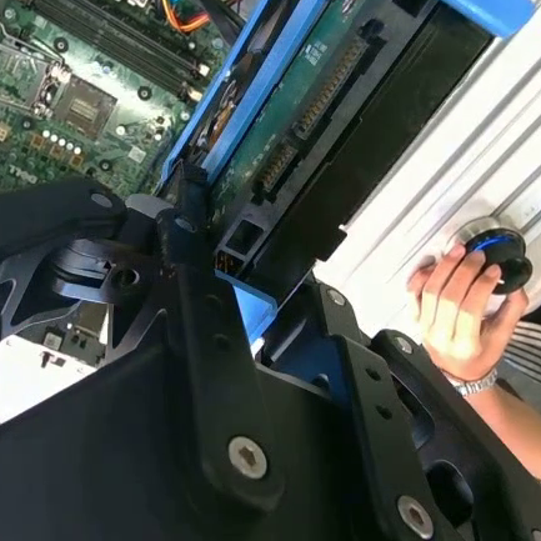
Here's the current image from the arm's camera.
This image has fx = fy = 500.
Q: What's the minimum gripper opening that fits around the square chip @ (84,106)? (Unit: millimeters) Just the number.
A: 40
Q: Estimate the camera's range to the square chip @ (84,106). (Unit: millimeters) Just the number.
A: 418
